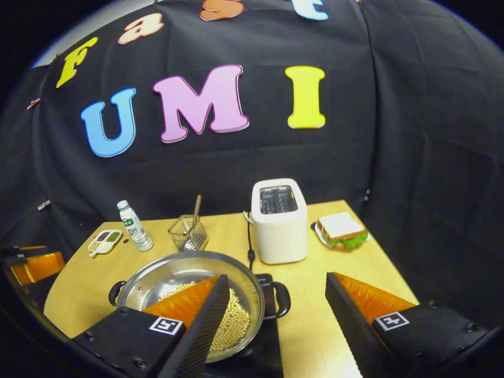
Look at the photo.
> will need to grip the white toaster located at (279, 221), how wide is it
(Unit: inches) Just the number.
4.9
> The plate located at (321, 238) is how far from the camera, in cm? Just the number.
52.4
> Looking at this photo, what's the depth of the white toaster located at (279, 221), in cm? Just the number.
40.4
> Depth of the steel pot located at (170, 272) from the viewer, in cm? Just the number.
34.0
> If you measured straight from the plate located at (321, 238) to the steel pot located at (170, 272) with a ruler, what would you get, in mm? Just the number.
402
